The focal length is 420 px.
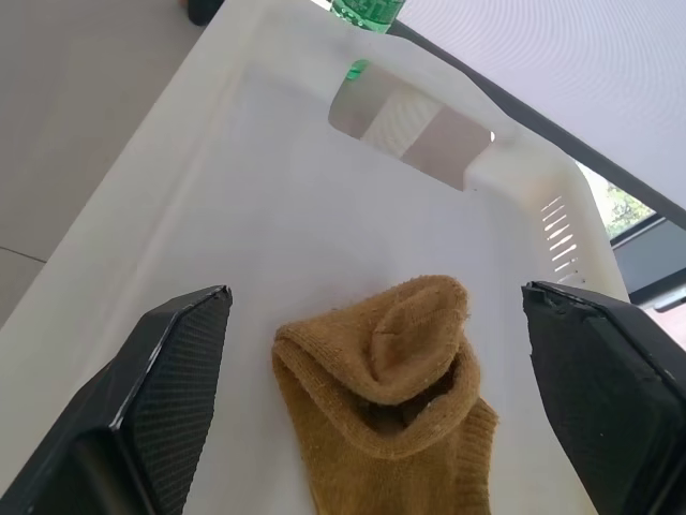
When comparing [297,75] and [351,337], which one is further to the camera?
[297,75]

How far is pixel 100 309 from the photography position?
0.11 metres

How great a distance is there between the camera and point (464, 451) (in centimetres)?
15.0

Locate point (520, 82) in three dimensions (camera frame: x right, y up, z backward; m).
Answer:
(0.230, 0.218, -0.524)

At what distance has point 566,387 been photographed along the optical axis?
0.08m

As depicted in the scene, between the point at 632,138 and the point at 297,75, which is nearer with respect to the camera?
the point at 297,75

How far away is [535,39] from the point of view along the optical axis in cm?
48.1

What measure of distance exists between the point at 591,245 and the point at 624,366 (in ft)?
0.74

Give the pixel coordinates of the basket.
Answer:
[214, 204]

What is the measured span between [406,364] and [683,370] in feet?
0.28

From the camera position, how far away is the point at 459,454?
14.9cm

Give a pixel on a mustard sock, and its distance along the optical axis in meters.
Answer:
(390, 370), 0.135 meters

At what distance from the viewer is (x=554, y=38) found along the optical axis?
477mm

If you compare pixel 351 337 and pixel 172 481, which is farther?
pixel 351 337

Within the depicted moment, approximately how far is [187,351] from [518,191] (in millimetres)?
282

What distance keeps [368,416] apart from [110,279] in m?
0.09

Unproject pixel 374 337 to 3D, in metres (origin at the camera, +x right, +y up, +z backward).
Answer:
(0.013, -0.027, -0.144)

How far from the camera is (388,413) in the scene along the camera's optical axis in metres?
0.13

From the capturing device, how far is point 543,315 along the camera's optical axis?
9.1cm
